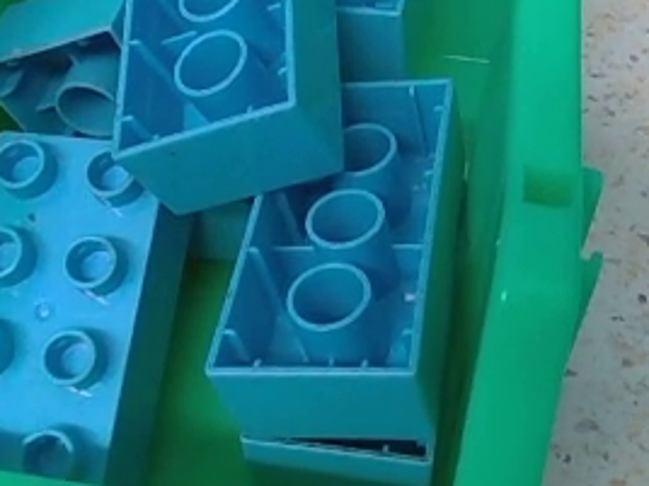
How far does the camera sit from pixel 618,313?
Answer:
7.8 inches.
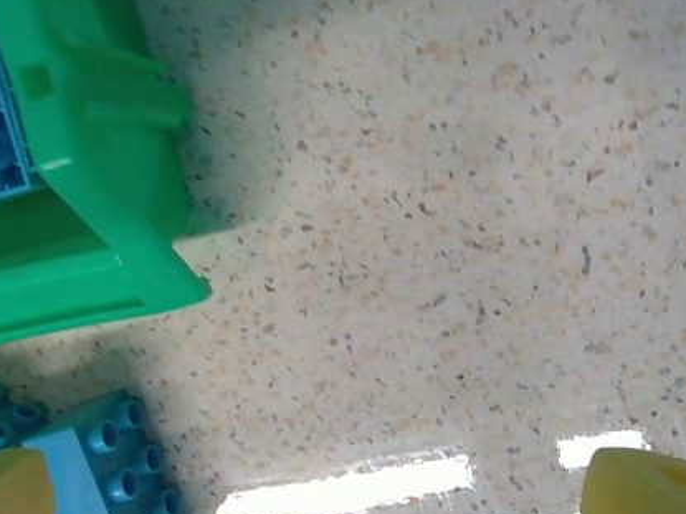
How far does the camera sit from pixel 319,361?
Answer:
8.0 inches.
